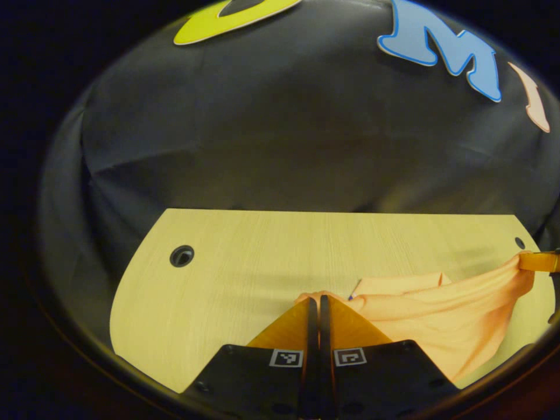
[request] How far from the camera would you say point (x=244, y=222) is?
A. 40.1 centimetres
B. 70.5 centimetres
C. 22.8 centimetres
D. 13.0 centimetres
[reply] A
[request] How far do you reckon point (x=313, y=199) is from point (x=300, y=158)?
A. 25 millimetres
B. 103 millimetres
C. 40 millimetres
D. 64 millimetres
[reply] B
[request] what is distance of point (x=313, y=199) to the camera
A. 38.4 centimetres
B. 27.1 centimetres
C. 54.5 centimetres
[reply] A
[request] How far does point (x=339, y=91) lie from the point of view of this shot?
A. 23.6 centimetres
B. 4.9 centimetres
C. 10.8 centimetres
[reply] A
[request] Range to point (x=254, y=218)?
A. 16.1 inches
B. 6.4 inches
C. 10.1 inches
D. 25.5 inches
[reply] A
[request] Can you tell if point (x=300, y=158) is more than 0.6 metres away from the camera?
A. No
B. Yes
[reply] A
